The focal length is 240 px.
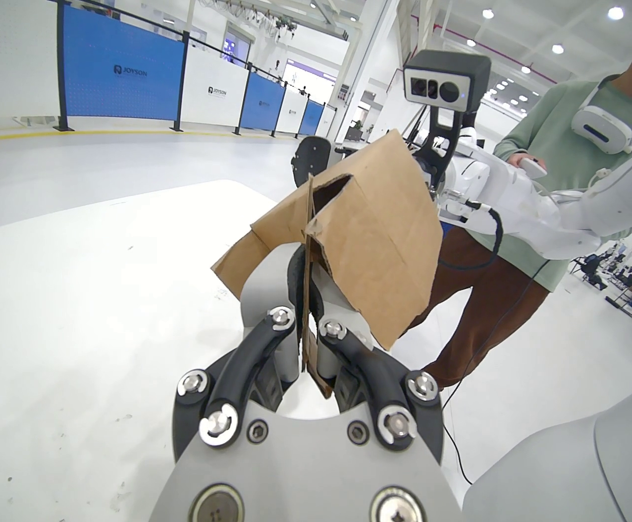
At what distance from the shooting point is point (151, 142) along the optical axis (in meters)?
2.470

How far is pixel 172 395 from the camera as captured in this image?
0.228 meters

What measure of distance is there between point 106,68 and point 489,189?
344.7cm

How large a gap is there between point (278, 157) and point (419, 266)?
14.046 feet

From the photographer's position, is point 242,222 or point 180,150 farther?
point 180,150

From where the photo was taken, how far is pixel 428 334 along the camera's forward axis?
5.324 feet

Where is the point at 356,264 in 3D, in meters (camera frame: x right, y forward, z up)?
(0.017, 0.102, -0.002)

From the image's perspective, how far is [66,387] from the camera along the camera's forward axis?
0.633 ft

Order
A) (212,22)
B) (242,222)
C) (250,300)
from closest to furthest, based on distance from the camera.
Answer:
(250,300) → (242,222) → (212,22)

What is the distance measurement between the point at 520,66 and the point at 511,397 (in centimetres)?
691.7

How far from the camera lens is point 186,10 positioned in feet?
12.637

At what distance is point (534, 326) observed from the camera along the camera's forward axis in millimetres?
2522

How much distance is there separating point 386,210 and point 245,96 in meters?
4.749

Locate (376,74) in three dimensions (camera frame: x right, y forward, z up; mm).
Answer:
(1567, 6118, 4856)

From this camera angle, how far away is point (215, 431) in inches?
2.11

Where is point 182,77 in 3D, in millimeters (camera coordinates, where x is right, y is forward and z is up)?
(-1669, 2818, 2301)

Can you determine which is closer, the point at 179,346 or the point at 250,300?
the point at 250,300

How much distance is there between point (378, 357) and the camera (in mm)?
77

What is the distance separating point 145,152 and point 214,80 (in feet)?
5.970

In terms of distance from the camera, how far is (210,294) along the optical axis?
1.160ft

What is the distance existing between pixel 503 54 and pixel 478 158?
7531 millimetres

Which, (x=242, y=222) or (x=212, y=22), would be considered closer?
(x=242, y=222)

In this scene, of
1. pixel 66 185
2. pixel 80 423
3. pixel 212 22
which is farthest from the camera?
pixel 212 22
